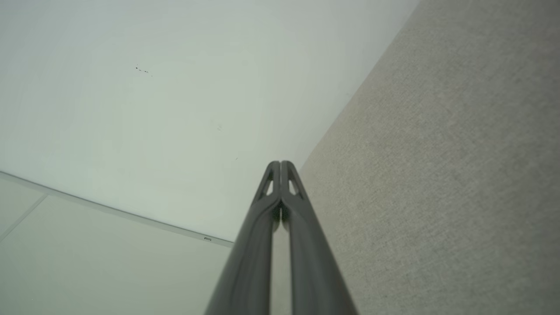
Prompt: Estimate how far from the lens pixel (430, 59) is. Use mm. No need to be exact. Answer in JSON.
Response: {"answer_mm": 238}

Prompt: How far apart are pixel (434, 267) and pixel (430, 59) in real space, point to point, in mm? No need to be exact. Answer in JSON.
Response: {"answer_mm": 216}

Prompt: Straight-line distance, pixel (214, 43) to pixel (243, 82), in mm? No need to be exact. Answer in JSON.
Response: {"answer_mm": 119}

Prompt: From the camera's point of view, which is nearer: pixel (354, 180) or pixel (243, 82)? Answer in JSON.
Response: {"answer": "pixel (354, 180)"}

